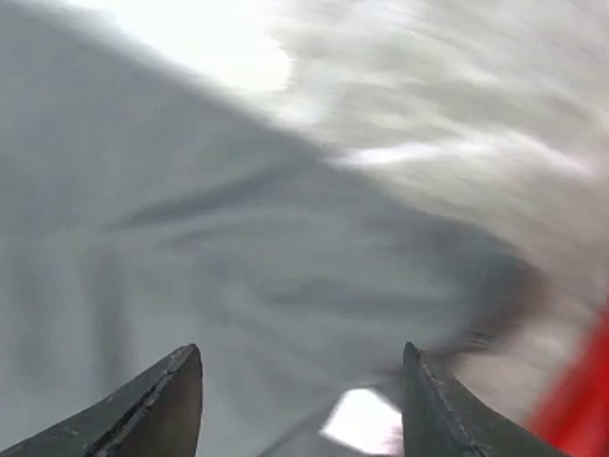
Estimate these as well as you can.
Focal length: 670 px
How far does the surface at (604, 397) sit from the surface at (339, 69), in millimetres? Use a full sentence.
In the real scene, the surface at (339, 69) and the surface at (604, 397) are separated by 154 mm, point to point.
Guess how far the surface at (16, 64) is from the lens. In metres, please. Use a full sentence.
From the viewpoint of this photo, the surface at (16, 64) is 0.280 m away.
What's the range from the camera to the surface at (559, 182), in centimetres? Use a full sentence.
The surface at (559, 182) is at a depth of 26.2 cm.
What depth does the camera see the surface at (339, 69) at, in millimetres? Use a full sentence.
In camera coordinates, the surface at (339, 69) has a depth of 266 mm.
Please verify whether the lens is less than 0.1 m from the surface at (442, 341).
no
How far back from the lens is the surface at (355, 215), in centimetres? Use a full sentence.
From where the picture was taken, the surface at (355, 215) is about 27.2 cm away.
